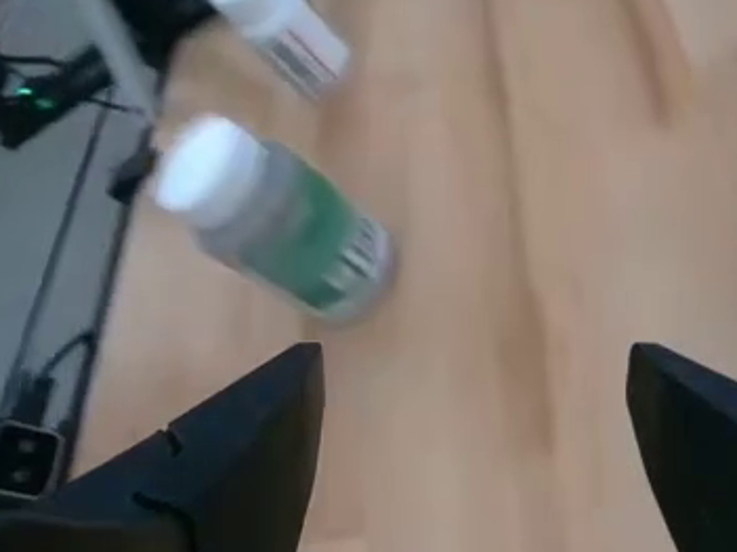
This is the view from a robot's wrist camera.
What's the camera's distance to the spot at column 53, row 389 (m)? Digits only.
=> 0.49
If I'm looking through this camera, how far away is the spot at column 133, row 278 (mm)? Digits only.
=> 531
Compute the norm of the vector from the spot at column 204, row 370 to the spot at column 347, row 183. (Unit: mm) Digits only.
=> 144
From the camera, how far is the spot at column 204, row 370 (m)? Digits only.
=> 0.43
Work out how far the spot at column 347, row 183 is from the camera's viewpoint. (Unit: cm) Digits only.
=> 43
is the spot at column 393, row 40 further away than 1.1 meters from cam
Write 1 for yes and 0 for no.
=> 0
